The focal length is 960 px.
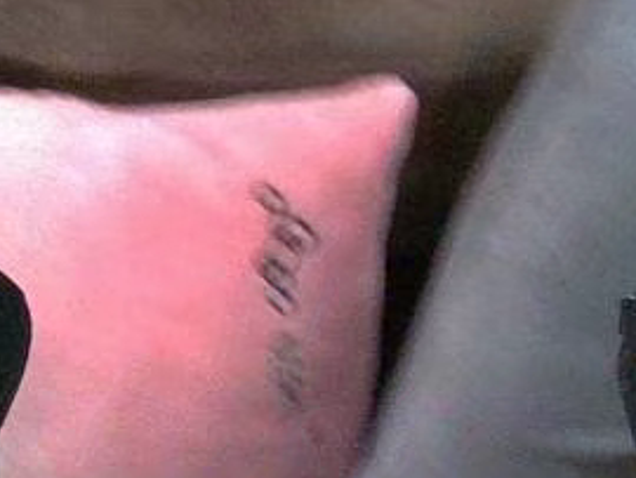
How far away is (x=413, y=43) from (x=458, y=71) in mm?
25

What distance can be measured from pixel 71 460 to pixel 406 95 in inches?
10.43

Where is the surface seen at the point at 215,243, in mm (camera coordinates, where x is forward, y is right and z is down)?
(448, -48, 2)

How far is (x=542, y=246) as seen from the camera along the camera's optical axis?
0.415 m

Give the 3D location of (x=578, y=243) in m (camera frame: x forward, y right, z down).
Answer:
(0.409, 0.107, 0.002)

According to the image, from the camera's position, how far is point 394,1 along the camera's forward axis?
1.508 feet

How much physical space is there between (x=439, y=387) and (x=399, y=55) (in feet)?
0.549

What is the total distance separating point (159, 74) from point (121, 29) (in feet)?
0.102

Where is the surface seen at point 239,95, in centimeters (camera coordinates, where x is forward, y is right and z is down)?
(47.7, -3.9, -7.1)

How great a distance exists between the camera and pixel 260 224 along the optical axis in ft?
1.465

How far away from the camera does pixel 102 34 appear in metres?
0.491

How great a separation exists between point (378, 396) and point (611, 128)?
0.722 ft

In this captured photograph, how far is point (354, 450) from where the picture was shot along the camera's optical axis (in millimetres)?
541

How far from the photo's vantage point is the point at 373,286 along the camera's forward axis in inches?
19.22

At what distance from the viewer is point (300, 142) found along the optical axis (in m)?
0.447

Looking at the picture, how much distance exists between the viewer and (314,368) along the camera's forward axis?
486 mm

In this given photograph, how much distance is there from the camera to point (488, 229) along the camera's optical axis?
0.421 metres

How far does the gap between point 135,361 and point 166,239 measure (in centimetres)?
6.7
